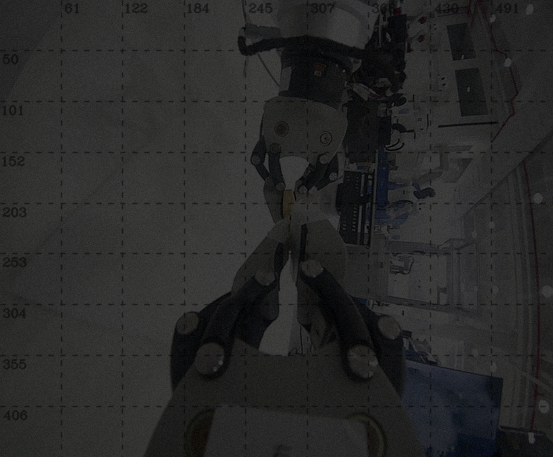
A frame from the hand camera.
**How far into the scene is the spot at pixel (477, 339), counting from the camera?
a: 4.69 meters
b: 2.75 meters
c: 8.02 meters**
a

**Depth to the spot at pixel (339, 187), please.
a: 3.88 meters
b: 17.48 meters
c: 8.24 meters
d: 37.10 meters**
a

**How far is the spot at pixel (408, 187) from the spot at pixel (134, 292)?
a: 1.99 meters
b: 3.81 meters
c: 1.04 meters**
b

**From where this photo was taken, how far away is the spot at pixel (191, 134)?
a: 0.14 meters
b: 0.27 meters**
b

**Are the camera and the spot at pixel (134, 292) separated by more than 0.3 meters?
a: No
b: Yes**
a

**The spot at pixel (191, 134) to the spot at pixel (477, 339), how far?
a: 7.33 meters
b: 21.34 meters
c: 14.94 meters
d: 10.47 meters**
a

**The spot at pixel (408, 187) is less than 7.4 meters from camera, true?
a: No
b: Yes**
b

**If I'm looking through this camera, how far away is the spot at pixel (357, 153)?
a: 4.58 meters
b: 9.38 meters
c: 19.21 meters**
a

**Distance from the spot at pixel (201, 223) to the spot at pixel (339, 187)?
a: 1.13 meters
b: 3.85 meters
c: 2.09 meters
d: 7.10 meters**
b

